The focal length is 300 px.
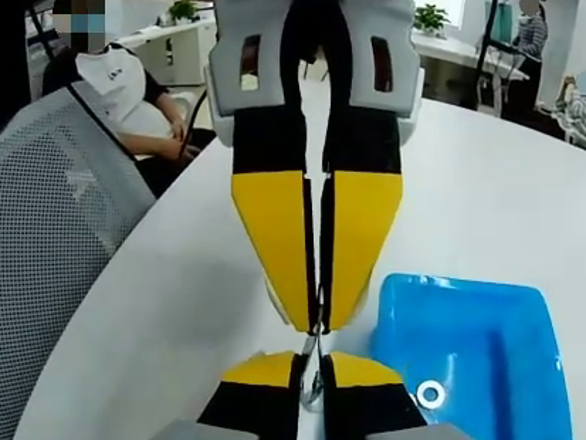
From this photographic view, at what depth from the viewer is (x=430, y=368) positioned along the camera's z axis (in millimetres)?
170

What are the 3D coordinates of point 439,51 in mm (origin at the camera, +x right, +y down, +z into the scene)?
(956, -1134, 1601)

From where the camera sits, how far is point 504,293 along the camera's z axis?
15.9cm

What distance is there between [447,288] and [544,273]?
0.174 metres

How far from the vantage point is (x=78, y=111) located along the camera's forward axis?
0.226m

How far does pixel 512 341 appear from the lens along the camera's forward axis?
0.163 metres

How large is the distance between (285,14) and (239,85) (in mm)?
37

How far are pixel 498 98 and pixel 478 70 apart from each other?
0.420m

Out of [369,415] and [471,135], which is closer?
[369,415]

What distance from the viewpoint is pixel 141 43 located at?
210.4 centimetres

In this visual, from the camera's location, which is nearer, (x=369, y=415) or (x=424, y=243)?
(x=369, y=415)

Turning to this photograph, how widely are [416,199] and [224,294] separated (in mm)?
226

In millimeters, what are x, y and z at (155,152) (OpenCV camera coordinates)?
(-376, -181, 740)

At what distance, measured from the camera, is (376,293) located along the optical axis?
0.223 meters

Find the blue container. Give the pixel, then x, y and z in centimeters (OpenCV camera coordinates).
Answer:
[498, 341], at (15.4, 9.3, 17.5)

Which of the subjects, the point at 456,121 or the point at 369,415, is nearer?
the point at 369,415

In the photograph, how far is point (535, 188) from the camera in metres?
0.344

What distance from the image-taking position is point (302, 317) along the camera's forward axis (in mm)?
83
